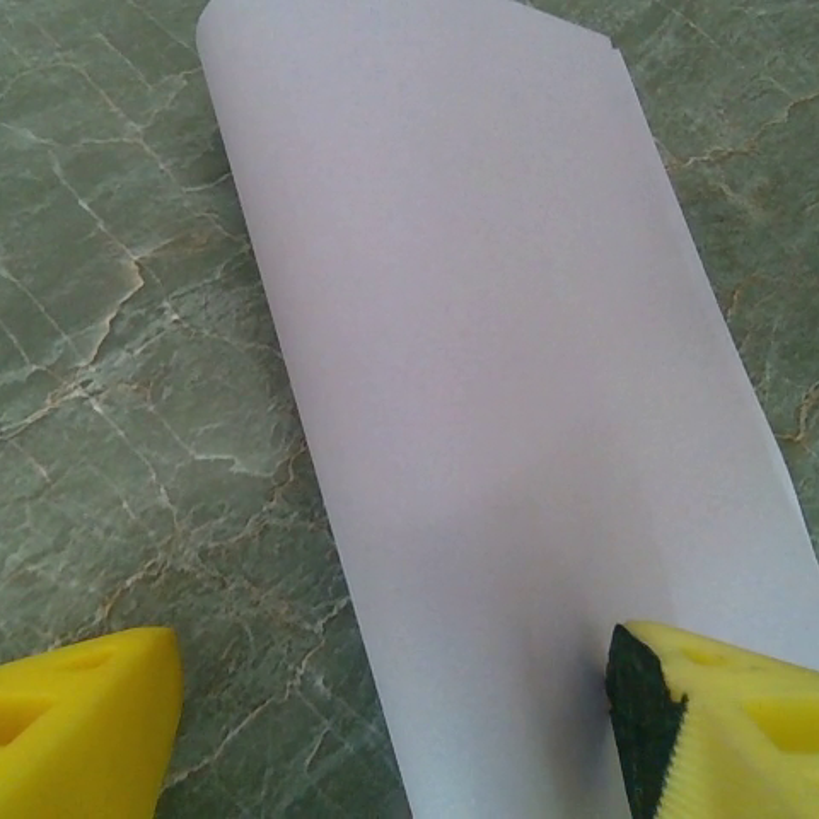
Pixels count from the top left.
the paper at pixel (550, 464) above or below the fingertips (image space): above
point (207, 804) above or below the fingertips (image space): below
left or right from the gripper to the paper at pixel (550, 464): right
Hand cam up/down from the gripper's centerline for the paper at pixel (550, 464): up
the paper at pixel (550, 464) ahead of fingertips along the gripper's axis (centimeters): 2.1
